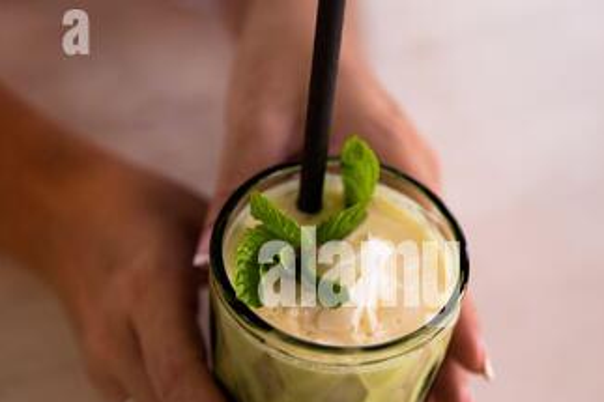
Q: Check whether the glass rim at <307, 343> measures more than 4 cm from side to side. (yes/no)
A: Yes.
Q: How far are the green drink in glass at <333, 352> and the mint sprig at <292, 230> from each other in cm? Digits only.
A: 4.3
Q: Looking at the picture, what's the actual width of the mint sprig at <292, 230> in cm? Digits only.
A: 4.2
